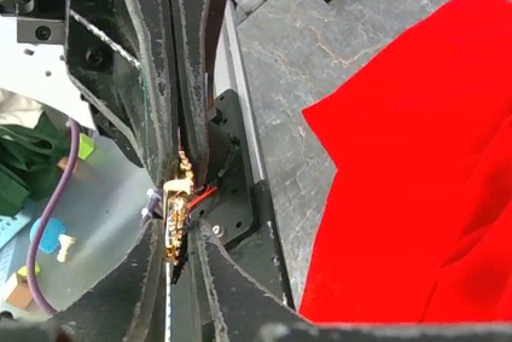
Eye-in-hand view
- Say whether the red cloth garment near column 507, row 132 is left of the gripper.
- no
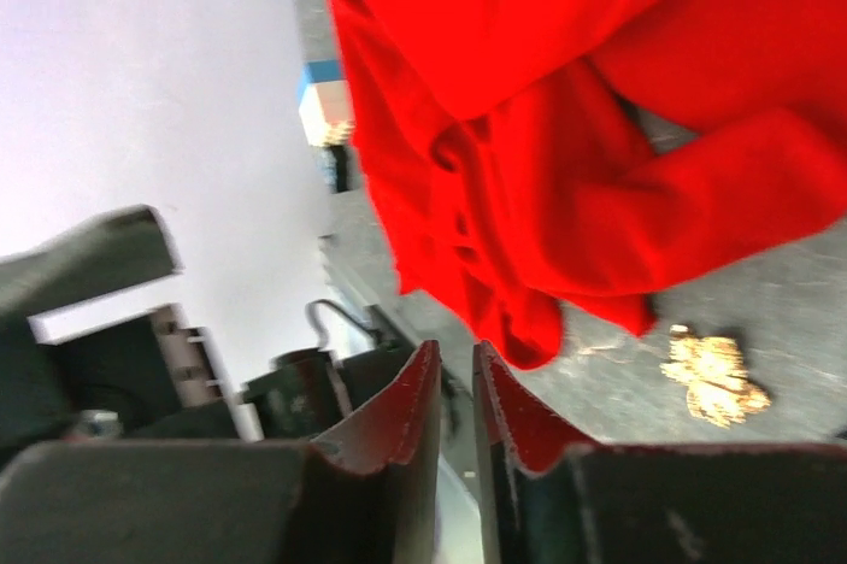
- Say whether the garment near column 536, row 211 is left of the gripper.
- no
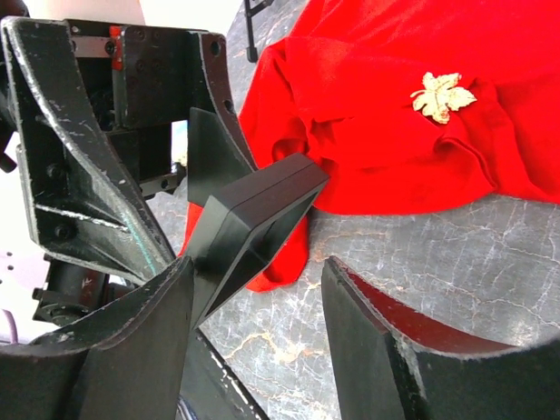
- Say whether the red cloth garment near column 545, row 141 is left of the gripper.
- no
